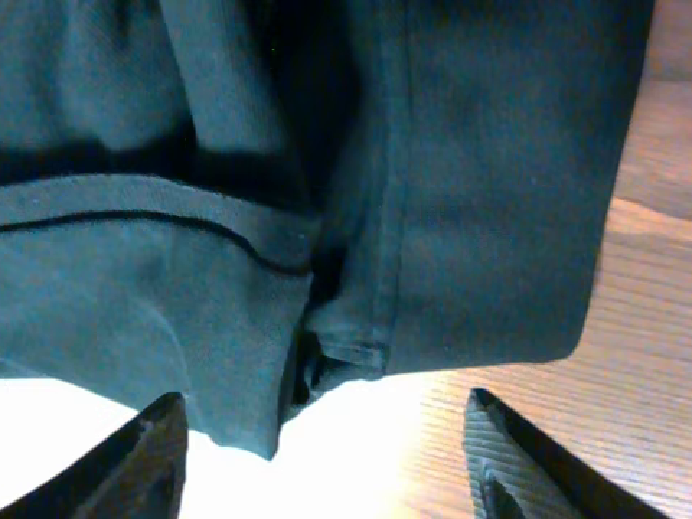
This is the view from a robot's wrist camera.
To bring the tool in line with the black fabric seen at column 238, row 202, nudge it left.
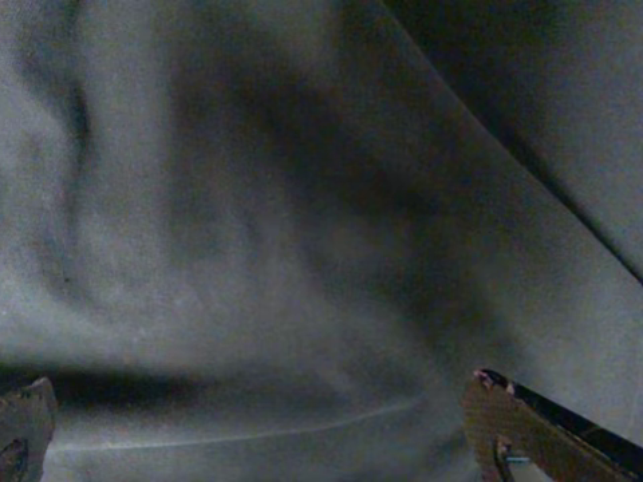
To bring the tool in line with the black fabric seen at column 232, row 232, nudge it left.
